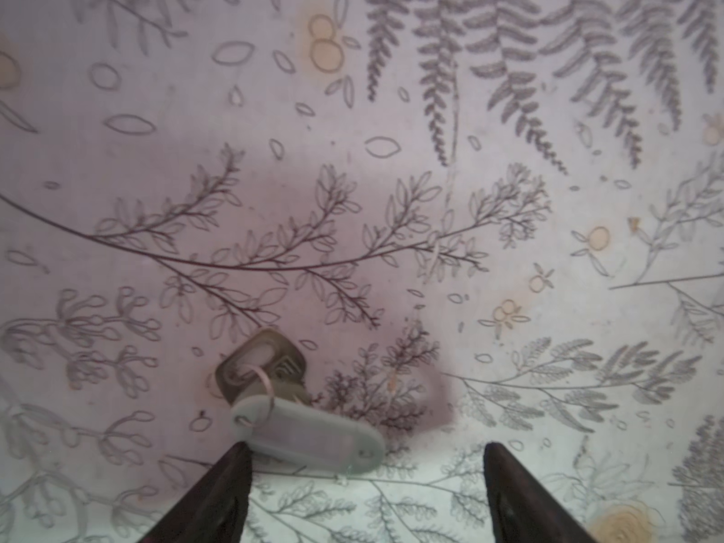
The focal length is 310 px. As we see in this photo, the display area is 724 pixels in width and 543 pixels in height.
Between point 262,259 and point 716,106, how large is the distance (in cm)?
16.6

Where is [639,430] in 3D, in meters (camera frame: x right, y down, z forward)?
(0.115, 0.061, 0.120)

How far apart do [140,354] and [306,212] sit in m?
0.06

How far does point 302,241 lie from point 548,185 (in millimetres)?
84

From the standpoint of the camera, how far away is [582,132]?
0.10 meters

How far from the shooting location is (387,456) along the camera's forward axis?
0.10 m

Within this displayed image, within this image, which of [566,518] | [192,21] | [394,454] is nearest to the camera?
[566,518]

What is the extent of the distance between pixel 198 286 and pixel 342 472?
70mm

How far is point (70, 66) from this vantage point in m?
0.08

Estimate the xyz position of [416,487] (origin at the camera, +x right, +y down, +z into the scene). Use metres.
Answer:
(0.020, 0.074, 0.107)

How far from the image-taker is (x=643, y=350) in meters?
0.12

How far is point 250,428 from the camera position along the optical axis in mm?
90

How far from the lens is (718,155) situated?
11.1 centimetres

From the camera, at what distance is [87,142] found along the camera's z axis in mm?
82

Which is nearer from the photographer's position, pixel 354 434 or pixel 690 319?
pixel 354 434

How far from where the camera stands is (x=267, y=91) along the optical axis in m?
0.09

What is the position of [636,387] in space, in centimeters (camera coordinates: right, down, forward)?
(11.1, 4.4, 11.8)

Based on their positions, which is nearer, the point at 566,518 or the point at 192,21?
the point at 566,518

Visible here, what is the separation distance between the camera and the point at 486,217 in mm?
100

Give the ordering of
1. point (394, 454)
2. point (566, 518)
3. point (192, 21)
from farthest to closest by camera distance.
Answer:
point (394, 454)
point (192, 21)
point (566, 518)

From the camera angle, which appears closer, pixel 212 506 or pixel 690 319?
pixel 212 506

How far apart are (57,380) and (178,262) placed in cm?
4.6

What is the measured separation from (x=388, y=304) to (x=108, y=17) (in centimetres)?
10.0
